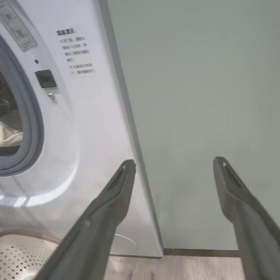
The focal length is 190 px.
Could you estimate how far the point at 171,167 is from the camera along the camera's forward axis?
29.5 centimetres

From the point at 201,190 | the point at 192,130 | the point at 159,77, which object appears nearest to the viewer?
the point at 159,77

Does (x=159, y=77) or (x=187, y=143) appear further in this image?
(x=187, y=143)

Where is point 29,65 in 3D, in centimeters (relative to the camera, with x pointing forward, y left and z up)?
(27.1, 14.2, 9.6)

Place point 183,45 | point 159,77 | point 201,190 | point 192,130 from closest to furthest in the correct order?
point 183,45 < point 159,77 < point 192,130 < point 201,190

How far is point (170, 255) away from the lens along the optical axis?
0.51m

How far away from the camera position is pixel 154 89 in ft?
0.75

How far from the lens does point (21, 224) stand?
50.9 centimetres

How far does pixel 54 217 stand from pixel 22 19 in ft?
1.24

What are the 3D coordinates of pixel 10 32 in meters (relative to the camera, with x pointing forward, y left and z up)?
(0.250, 0.153, 0.129)

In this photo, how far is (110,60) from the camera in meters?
0.22

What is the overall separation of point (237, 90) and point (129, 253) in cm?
47.8

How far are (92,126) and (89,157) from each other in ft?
0.20

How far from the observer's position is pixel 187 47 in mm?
195

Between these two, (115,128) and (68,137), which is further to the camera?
(68,137)

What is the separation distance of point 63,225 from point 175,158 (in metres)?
0.34

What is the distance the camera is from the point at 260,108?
8.34 inches

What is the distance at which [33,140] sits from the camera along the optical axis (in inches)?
13.79

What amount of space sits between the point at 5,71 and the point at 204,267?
57.6 cm

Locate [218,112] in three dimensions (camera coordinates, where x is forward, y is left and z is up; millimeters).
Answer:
(227, -98, 34)

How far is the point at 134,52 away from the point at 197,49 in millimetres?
67

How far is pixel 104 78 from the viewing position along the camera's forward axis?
0.24 m

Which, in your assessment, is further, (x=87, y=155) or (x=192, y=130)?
(x=87, y=155)
